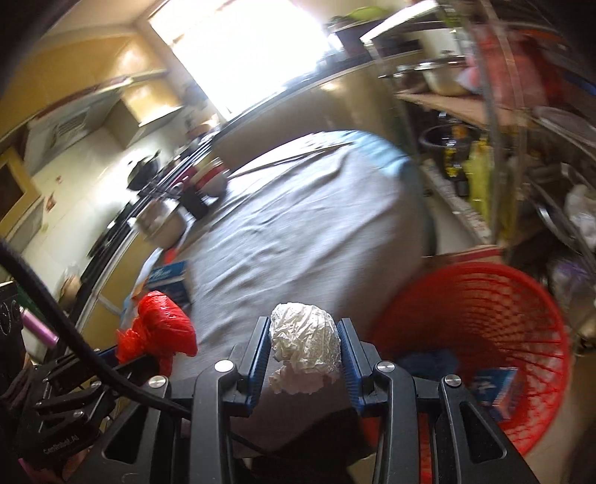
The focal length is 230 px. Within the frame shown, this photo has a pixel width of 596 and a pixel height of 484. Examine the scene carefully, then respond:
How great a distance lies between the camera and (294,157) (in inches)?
23.40

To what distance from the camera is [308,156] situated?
54.6 cm

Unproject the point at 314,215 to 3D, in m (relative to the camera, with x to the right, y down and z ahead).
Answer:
(0.025, -0.040, 0.346)

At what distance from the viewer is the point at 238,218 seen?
49.8cm

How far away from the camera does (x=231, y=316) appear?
283 millimetres

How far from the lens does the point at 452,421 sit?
0.041 meters

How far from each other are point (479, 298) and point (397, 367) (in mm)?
244

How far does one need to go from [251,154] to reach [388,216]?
1.592 meters

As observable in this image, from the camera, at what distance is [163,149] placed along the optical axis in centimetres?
179.7

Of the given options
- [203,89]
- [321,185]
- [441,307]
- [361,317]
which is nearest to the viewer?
[361,317]

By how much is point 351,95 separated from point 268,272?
4.856 ft

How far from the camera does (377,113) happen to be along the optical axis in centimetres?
133.9

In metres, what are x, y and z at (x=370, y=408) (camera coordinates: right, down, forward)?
(0.025, 0.057, 0.061)

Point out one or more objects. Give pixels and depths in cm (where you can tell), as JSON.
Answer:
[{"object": "red mesh basket", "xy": [484, 298]}, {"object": "crumpled white paper ball", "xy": [304, 341], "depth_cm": 9.5}]

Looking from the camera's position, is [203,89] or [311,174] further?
[203,89]

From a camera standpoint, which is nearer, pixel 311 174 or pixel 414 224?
pixel 414 224

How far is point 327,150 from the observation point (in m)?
0.515

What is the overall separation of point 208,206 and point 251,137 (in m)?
1.078
